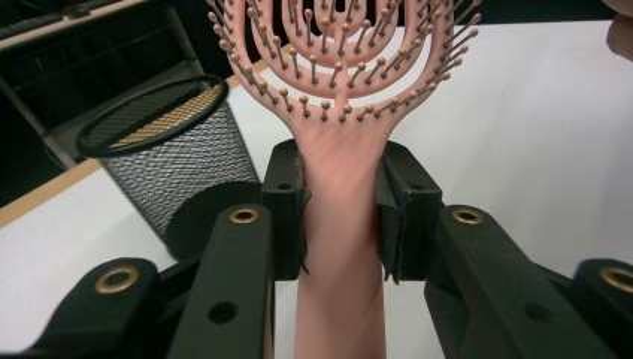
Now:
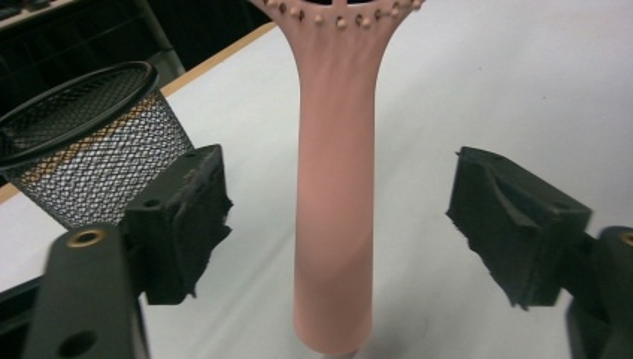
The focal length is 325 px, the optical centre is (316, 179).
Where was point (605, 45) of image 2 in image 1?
[616, 76]
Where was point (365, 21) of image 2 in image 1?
moved
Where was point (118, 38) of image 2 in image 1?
[146, 46]
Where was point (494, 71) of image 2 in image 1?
[513, 94]
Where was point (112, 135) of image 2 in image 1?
[195, 135]
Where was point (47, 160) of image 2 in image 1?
[144, 153]
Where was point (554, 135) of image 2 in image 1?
[567, 154]
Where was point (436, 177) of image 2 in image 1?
[460, 186]
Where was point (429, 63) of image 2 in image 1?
[452, 85]
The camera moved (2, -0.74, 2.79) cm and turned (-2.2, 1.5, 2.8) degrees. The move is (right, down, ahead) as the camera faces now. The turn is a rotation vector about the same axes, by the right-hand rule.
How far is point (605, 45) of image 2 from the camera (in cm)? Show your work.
In image 1: (616, 76)
Lens distortion: small
With the camera's turn undone = (616, 76) rotated by (2.2, -1.5, -2.8) degrees = (599, 50)
Disparity in x = 599 − 605 = -6 px, too small to triangulate
Depth by eye ≈ 25.7 cm
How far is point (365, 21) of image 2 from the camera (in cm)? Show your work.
In image 1: it moved, so can't triangulate
Depth by eye ≈ 8.1 cm
